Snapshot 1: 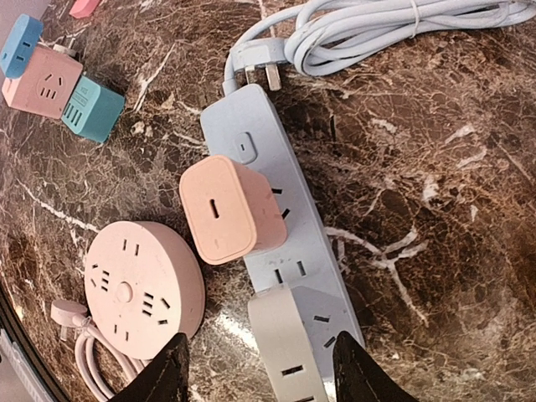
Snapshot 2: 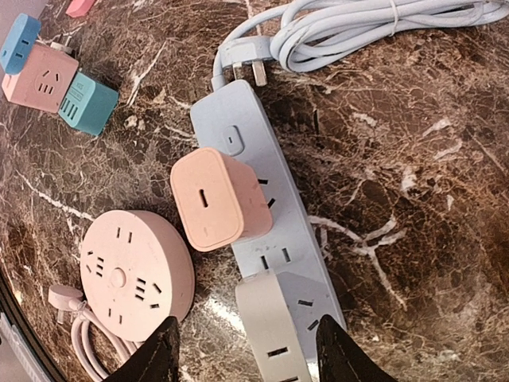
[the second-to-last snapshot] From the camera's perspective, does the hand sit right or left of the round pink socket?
Right.
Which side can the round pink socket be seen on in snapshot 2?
Left.
